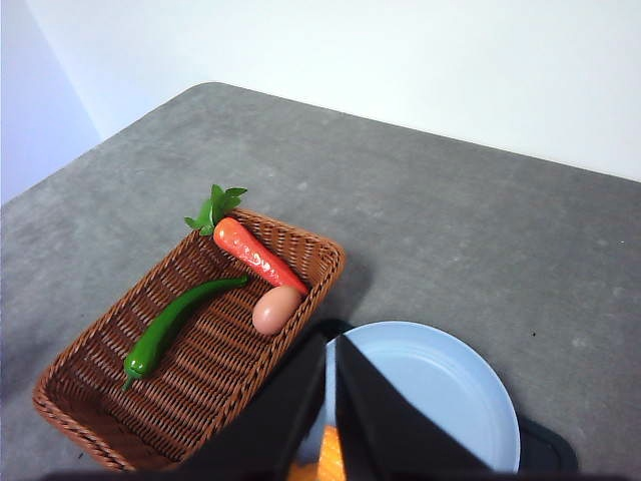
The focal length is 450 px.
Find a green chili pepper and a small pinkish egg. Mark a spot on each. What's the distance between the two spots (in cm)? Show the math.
Green chili pepper: pixel (171, 327), depth ≈ 49.0 cm
Small pinkish egg: pixel (276, 309), depth ≈ 46.5 cm
Offset in the image plane ≈ 11.8 cm
Depth offset = 49.0 - 46.5 = 2.5 cm
Straight-line distance = √(offset in the image plane² + depth offset²) = √(11.8² + 2.5²) = 12.1 cm
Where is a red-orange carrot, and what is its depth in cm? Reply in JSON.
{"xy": [257, 256], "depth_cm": 52.3}
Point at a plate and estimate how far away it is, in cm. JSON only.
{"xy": [431, 390], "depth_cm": 42.8}
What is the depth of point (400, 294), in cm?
52.6
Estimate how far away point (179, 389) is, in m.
0.461
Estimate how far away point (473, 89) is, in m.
0.661
